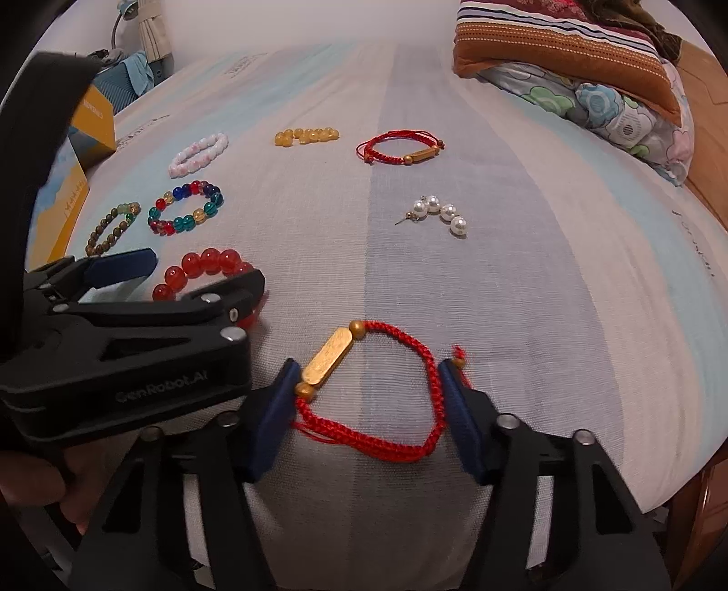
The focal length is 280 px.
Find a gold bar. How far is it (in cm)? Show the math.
Position in the image: (335, 349)
Endpoints: (308, 383), (350, 330)
Apparent size = sqrt((350 - 308)^2 + (383 - 330)^2) = 68 px
Physical size ≈ 2.9 cm
Depth = focal length * physical size / apparent size = 280 * 2.9 / 68 = 11.9 cm
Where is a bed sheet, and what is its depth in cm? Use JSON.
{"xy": [582, 292], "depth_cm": 14.2}
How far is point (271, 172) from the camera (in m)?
0.197
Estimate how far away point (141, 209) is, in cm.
17.8
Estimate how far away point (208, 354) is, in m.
0.064
